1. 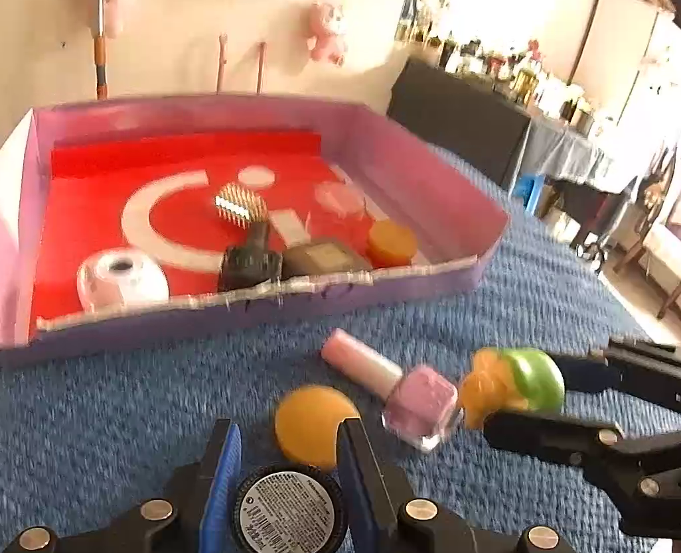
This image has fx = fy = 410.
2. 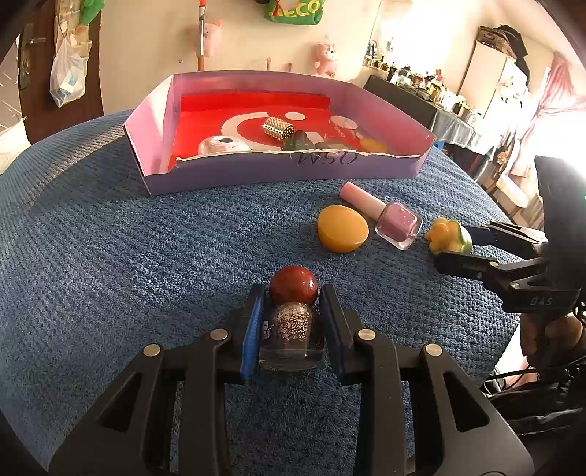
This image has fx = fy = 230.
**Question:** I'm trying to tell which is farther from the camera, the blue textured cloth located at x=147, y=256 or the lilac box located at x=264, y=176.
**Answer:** The lilac box.

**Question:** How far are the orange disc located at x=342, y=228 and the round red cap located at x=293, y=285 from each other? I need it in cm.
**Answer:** ~6 cm.

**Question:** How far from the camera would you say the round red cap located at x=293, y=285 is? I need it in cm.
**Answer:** ~11 cm.

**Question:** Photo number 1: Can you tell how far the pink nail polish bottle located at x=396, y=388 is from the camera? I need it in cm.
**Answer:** ~19 cm.

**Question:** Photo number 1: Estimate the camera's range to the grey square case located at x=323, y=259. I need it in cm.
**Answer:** ~25 cm.

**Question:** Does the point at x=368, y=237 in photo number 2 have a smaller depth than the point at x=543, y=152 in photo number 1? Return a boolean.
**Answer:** True

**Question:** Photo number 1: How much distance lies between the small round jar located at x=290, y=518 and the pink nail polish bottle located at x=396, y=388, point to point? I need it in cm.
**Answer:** ~11 cm.

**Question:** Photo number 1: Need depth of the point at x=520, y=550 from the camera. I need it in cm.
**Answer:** ~7 cm.

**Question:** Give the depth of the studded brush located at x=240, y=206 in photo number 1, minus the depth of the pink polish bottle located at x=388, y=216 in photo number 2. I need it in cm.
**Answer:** 11 cm.

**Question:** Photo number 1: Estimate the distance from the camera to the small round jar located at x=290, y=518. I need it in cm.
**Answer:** ~9 cm.

